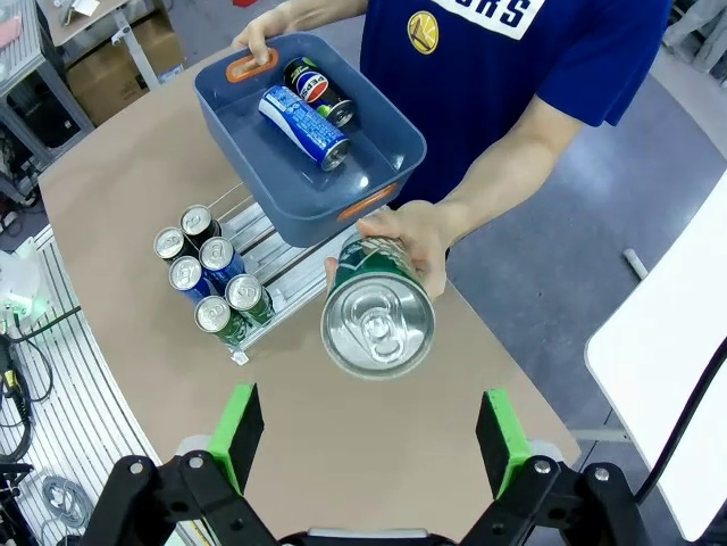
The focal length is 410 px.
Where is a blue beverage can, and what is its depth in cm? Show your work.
Pixel: (220, 261)
Edge pixels: (208, 272), (236, 252)
Size in pixels = √((236 - 208)² + (272 - 252)²) = 34 px
Physical size ≈ 4.9 cm
Depth = focal length × physical size / size in pixels = 410 × 4.9 / 34 = 59.1 cm
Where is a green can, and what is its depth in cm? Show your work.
Pixel: (216, 319)
Edge pixels: (213, 334), (229, 307)
Size in pixels = √((229 - 213)² + (334 - 307)²) = 31 px
Physical size ≈ 4.3 cm
Depth = focal length × physical size / size in pixels = 410 × 4.3 / 31 = 56.9 cm
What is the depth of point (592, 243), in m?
1.741
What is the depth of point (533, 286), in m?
1.668
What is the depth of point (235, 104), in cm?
53.2
